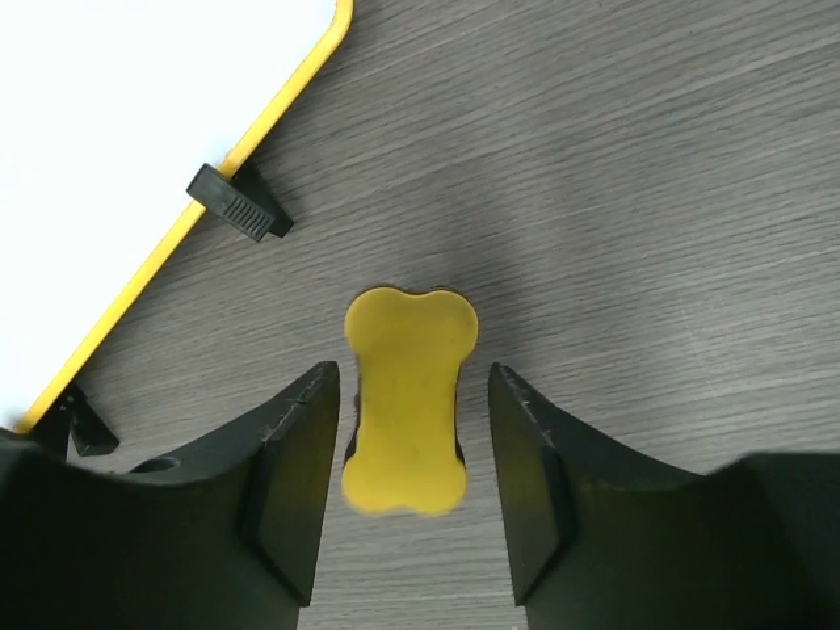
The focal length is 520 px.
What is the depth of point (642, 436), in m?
0.19
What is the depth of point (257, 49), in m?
0.18
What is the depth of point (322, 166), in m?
0.21
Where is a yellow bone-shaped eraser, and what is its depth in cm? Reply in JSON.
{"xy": [410, 340], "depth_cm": 13.6}
